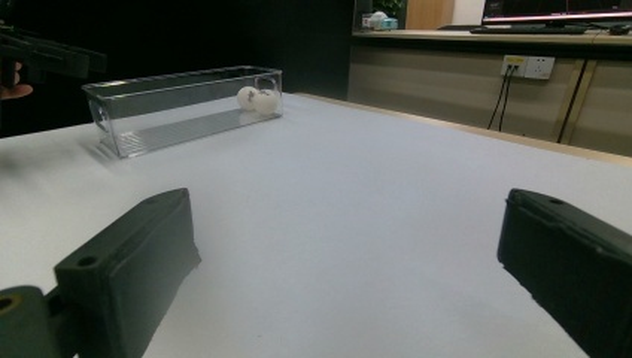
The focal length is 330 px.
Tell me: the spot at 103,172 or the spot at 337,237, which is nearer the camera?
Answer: the spot at 337,237
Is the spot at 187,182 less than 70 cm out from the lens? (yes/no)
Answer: yes
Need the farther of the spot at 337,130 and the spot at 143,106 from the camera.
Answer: the spot at 337,130
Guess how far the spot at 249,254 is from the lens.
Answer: approx. 22.4 cm
